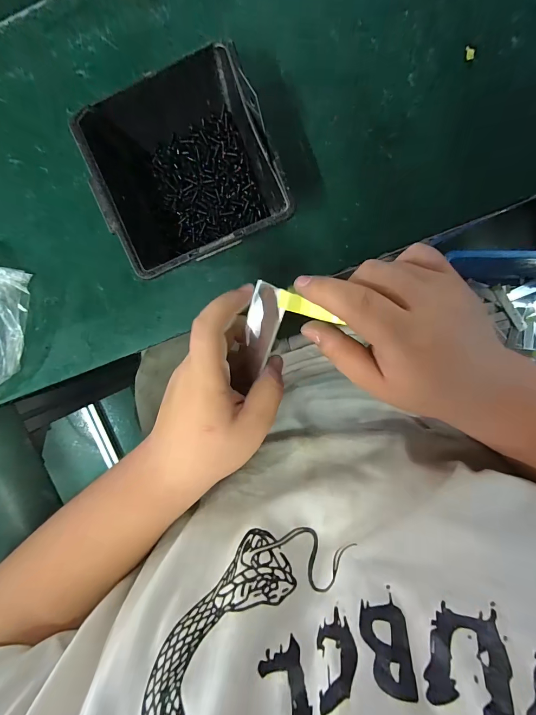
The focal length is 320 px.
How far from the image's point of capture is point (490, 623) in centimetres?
13.6

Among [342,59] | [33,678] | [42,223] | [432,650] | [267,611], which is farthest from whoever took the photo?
[42,223]

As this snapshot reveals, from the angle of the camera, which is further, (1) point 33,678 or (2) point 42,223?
(2) point 42,223

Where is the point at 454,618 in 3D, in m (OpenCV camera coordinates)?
(0.083, 0.116, 0.140)

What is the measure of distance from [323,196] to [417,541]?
0.837 ft

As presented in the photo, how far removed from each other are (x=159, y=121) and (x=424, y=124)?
0.695 feet

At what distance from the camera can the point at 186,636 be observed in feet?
0.558

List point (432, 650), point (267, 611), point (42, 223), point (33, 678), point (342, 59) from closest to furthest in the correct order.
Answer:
point (432, 650) → point (267, 611) → point (33, 678) → point (342, 59) → point (42, 223)

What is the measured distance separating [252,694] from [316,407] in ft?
0.634

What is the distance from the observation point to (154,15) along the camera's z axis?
0.836 feet

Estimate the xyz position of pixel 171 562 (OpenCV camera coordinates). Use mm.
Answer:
(-64, 138, 211)

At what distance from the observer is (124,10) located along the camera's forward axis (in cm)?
25.6

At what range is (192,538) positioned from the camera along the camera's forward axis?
8.81 inches

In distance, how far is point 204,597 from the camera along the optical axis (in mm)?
188

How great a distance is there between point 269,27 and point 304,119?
7.5 cm

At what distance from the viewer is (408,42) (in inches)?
9.82

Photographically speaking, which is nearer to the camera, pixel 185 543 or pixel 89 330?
pixel 185 543

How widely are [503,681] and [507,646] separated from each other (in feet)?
0.040

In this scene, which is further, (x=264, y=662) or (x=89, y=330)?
(x=89, y=330)

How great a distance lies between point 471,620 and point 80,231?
368mm

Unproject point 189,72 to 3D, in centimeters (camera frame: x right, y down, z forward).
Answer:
(-5.8, -21.0, 23.5)

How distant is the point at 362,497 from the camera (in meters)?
0.215

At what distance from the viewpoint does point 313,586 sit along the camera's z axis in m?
0.186
